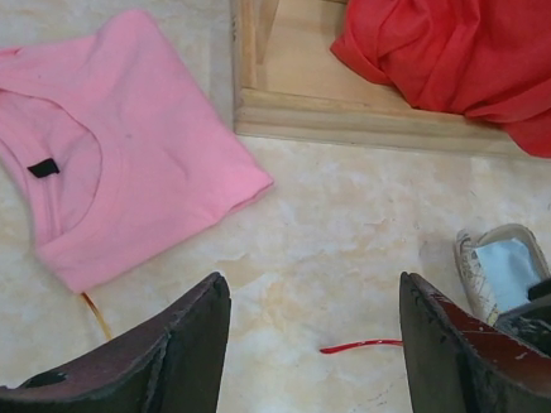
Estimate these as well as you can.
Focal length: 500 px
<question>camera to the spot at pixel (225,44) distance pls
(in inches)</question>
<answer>Approximately 21.9 in.</answer>
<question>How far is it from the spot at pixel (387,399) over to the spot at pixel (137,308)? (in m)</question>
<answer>Approximately 0.217 m.</answer>
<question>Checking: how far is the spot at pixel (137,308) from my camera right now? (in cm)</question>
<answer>Approximately 39.5 cm.</answer>
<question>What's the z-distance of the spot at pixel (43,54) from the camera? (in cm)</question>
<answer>Approximately 46.9 cm.</answer>
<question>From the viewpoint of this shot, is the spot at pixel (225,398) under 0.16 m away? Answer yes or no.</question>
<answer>No.</answer>
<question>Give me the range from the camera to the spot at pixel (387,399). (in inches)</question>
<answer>Approximately 15.8 in.</answer>
